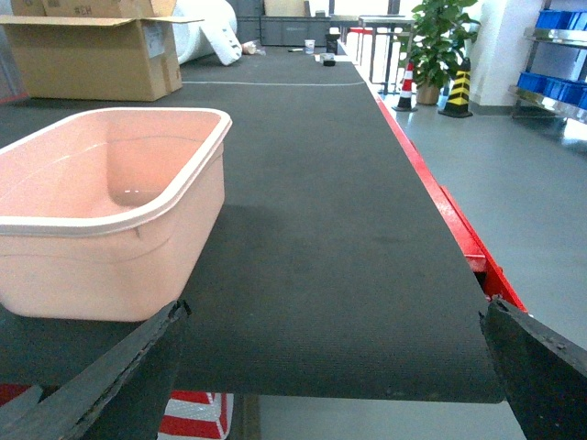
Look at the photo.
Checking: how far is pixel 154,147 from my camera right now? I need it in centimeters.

56.7

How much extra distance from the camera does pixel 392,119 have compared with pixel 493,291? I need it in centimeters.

59.2

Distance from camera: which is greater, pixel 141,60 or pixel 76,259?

pixel 141,60

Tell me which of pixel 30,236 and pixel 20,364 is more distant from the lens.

pixel 20,364

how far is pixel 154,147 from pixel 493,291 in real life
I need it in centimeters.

53.3

